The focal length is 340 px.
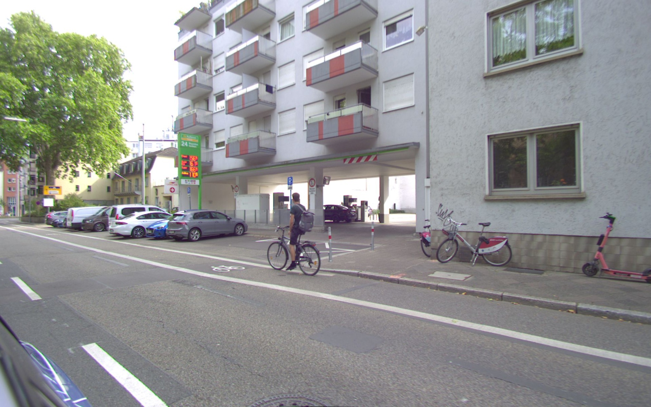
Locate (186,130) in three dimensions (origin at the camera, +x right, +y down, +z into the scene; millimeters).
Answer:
(-10467, -5494, 26440)

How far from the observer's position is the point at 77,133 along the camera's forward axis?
4620 cm

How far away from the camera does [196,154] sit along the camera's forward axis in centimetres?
2276

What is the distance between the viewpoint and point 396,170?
2223 cm

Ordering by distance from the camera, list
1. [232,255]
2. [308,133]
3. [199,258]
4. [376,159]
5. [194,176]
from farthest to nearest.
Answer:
1. [194,176]
2. [308,133]
3. [376,159]
4. [232,255]
5. [199,258]

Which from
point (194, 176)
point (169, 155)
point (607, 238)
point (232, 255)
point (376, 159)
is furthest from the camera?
point (169, 155)

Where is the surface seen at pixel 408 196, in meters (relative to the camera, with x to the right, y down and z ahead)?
(15.51, -1.08, 59.83)

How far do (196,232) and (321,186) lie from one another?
295 inches

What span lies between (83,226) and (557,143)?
2948 centimetres

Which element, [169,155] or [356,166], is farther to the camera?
[169,155]

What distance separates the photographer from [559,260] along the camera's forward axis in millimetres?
7123

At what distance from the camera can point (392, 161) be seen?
60.1 feet

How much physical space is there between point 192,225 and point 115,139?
39.9 meters

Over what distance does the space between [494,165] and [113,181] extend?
76142 mm

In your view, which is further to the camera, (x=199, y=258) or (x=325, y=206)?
(x=325, y=206)

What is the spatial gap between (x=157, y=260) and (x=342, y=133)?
940 centimetres

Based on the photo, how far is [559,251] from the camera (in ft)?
23.4

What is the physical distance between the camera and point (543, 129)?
7406 millimetres

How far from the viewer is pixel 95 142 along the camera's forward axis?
47.0 m

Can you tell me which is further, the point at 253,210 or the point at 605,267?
the point at 253,210

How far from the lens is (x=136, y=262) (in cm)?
988

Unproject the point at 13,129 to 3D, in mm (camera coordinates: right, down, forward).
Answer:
(-36914, -8455, 40605)

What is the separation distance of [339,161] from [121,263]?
11374 millimetres
